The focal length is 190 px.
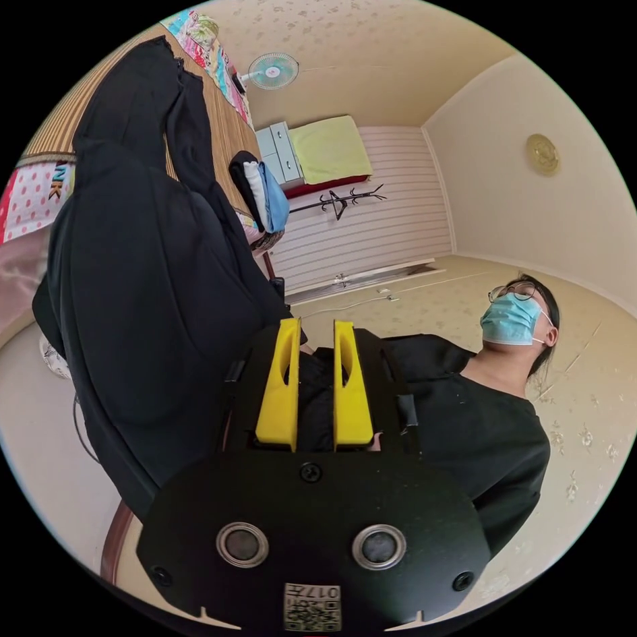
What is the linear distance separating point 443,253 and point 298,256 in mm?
2322

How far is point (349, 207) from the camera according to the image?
7.727 feet

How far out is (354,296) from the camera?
5.596 feet

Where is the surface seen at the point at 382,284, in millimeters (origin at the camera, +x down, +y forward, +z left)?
(-344, 1837, -647)

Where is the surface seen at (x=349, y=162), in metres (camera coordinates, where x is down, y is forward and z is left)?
(-1.954, 1.880, -0.379)

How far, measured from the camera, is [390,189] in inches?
88.14

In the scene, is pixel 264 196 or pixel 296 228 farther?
pixel 296 228

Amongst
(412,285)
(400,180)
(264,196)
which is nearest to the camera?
(264,196)

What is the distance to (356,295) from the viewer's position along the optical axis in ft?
5.656

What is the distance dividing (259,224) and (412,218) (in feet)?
8.317

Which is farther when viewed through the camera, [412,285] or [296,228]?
[296,228]

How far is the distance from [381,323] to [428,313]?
12.07 inches

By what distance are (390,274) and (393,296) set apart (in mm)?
630

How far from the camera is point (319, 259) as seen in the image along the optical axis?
2.641 m

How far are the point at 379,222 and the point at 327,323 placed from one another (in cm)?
197.1

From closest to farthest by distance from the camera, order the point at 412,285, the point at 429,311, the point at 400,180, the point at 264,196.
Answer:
the point at 264,196, the point at 429,311, the point at 412,285, the point at 400,180

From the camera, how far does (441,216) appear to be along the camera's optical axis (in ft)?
7.771

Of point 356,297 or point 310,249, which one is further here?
point 310,249

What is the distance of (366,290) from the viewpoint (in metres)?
1.803

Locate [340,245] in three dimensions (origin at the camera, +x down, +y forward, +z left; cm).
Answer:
(-103.3, 256.7, -30.4)

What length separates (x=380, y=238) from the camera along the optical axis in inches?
99.53

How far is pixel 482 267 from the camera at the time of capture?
1.586 metres

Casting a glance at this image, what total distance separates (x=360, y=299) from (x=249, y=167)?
1.272 m
